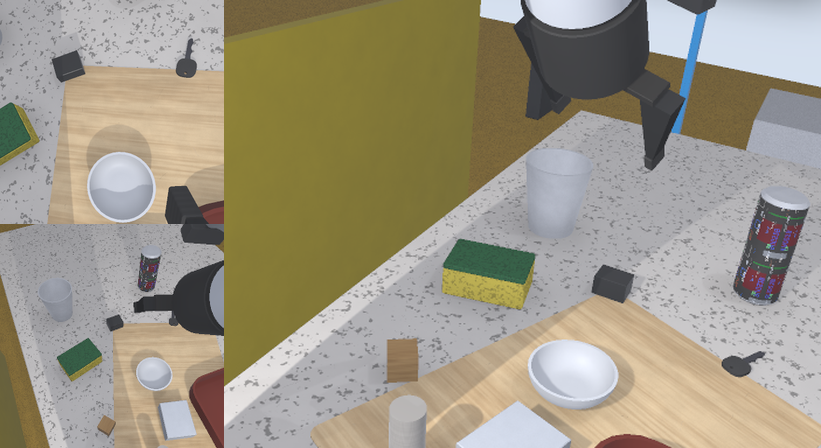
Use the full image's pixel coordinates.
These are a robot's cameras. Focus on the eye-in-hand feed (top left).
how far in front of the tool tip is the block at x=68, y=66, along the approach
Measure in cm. ~27.7 centimetres
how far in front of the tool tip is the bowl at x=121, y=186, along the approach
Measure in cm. ~18.2 centimetres
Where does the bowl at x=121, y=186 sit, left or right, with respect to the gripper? right
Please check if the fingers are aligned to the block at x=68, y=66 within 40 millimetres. yep
